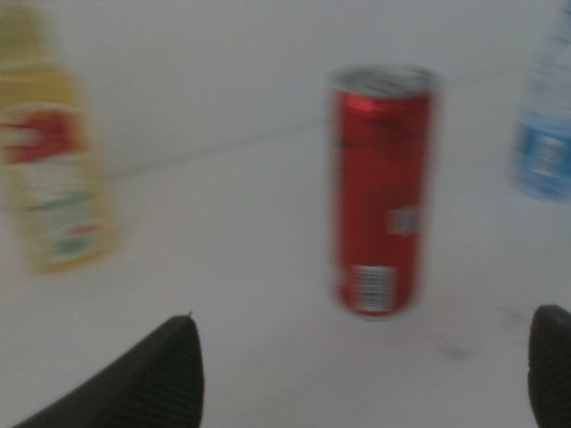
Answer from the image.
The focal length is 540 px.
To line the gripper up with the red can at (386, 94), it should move 1.6 cm to the right and 2.8 cm up.
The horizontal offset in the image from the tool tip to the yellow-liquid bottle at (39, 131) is 19.4 cm to the left.
